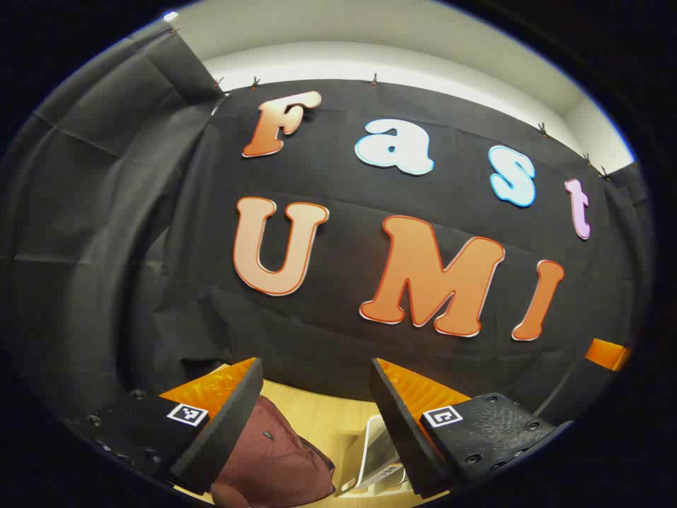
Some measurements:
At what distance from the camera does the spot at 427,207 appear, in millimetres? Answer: 579 millimetres, roughly.
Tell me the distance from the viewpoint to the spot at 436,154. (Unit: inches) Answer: The camera is 23.1 inches from the spot at 436,154.
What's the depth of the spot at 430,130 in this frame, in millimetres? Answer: The camera is 595 millimetres from the spot at 430,130.
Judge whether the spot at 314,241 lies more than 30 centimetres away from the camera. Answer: yep
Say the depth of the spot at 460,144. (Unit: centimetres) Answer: I'd say 56.6 centimetres.
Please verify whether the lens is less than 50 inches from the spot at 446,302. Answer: yep
